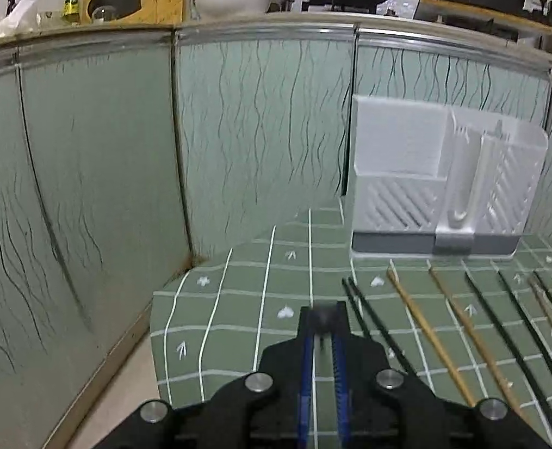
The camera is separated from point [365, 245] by 38.3 centimeters.
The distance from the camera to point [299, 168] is 79.4 centimeters.
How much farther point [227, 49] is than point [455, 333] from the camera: 43.0 centimeters.
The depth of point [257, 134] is 78.5 centimeters.
